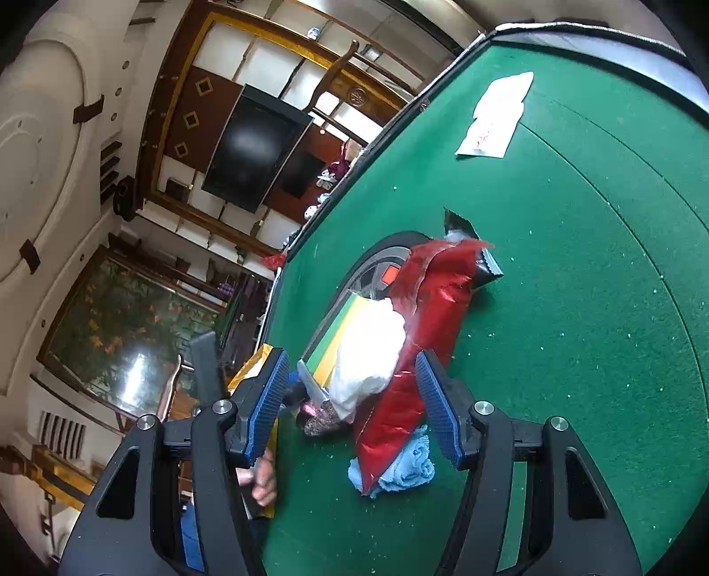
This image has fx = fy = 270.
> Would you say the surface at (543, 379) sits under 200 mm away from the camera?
Yes
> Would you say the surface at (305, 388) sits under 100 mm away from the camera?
No
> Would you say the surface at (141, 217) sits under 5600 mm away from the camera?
Yes
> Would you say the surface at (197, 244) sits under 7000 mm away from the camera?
Yes
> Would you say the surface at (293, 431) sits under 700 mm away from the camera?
Yes
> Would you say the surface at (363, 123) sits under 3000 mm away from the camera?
Yes
